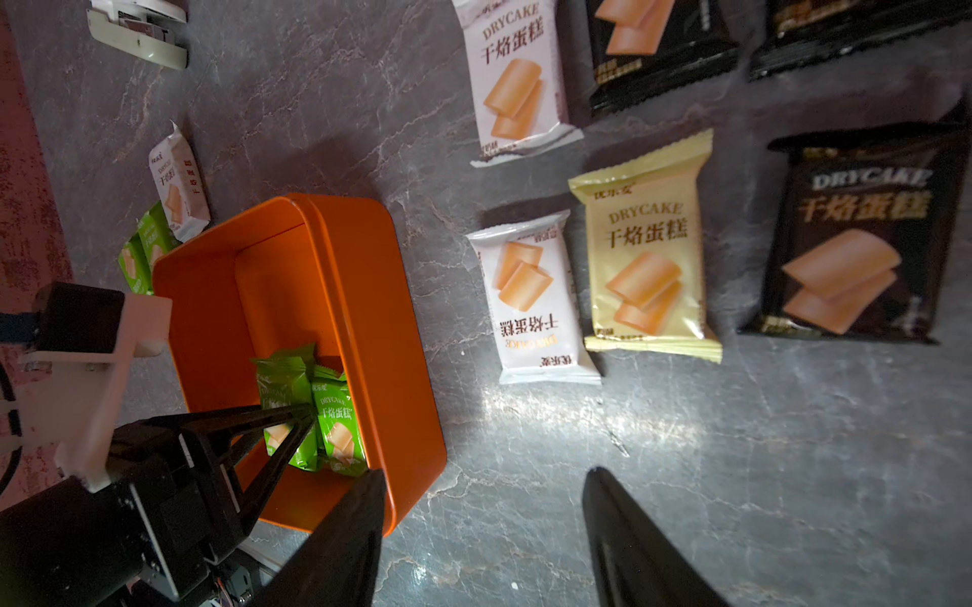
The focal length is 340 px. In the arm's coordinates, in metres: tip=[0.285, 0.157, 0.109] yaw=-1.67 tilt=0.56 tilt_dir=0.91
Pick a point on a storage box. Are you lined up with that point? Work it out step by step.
Storage box: pixel (410, 421)
Spot straight below the gripper: (565, 375)
Gap right in the image: about -0.086 m
Gap up in the image: about -0.037 m
Image right, in the arm's axes = (cos(yaw), sin(yaw)) = (cos(-1.67), sin(-1.67)) = (-0.099, -0.995)
Image up, in the arm's axes = (-sin(yaw), cos(yaw)) = (0.995, -0.099)
Move = gap right * image right + gap up * image up = -0.086 * (-0.099, -0.995) + (-0.037) * (0.995, -0.099) = (-0.028, 0.089) m
Goal = tip + move = (0.285, 0.157) + (-0.028, 0.089) = (0.257, 0.246) m
Length of the move = sqrt((-0.028)^2 + 0.089^2) = 0.093 m
Lined up (within 0.02 m)? 0.093 >= 0.02, so no
